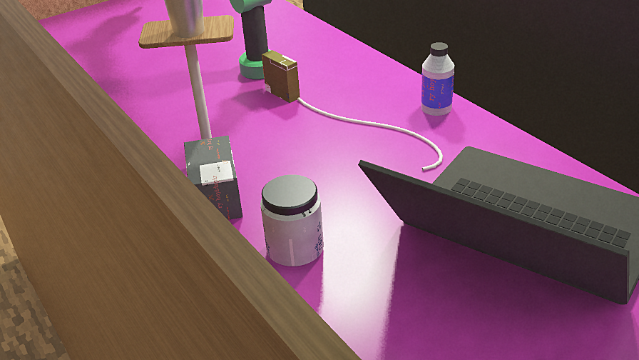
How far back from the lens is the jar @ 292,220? The jar @ 292,220 sits about 0.97 m away.
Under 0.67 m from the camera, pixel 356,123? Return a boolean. false
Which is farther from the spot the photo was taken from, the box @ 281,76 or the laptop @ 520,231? Looks like the box.
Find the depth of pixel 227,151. 1.13 m from the camera.
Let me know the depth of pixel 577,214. Close to 1.06 m.
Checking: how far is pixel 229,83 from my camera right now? Estimated at 1.48 m.
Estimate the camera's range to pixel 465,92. 1.77 m or so.
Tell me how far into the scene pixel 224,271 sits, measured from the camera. 0.34 m or so.
